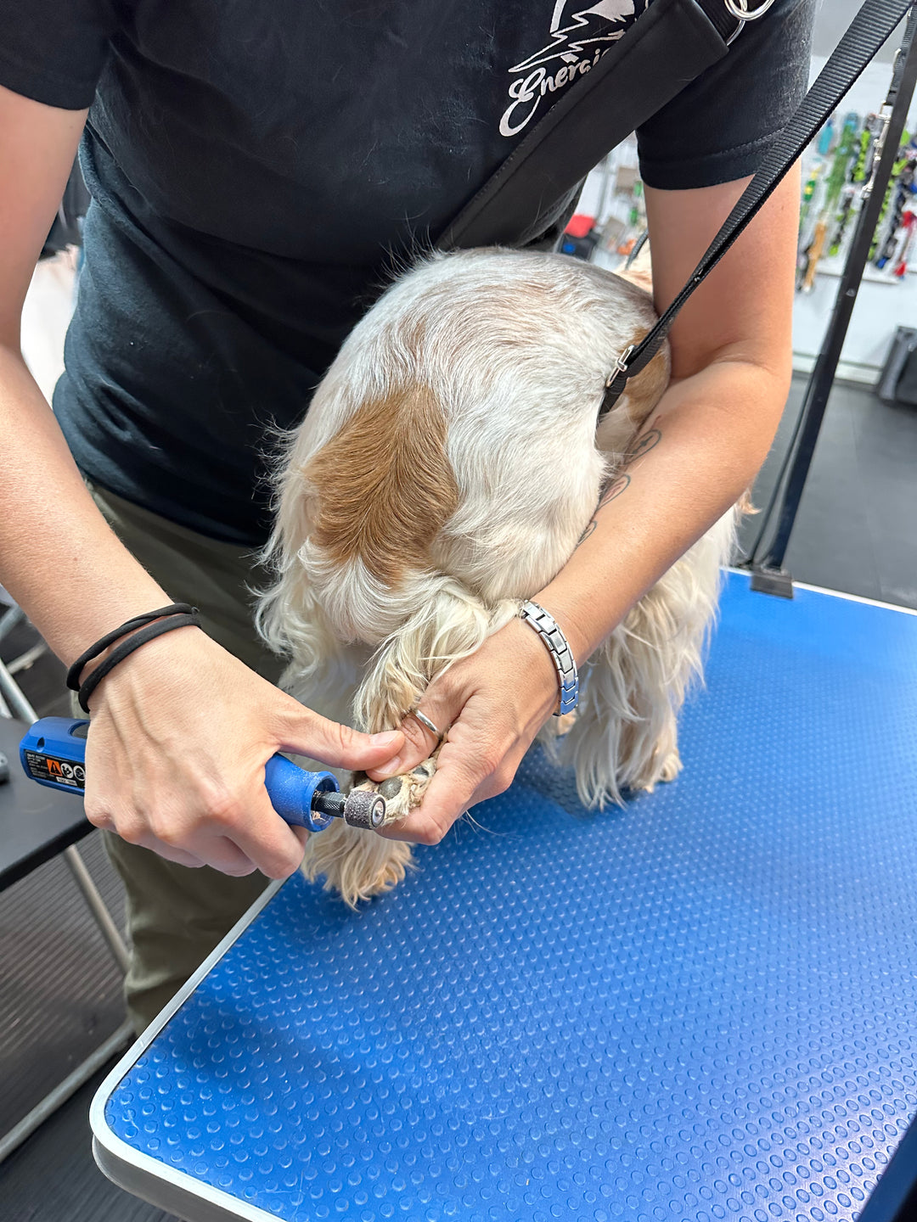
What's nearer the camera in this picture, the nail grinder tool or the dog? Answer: the nail grinder tool
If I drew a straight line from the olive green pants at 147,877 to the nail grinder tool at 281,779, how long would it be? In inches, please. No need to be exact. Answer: 13 in
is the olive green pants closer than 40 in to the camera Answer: yes
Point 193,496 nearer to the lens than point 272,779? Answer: no
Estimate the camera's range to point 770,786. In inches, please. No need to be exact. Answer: 32 in
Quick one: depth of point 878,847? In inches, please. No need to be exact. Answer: 30 in
